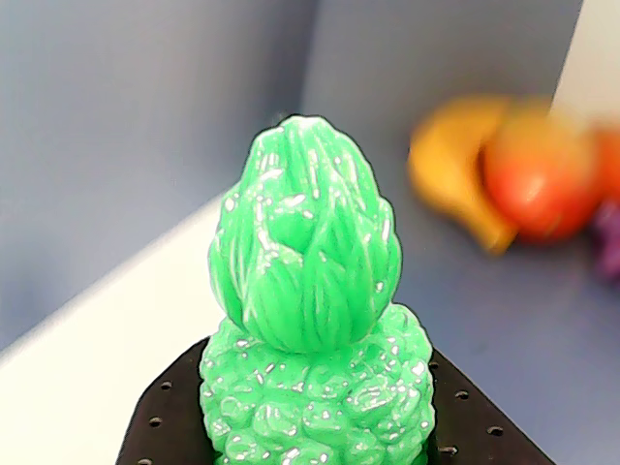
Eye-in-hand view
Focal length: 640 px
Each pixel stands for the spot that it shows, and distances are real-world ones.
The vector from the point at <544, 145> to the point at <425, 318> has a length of 116mm.
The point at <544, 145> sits 325mm from the camera.
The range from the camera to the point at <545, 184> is 310mm.
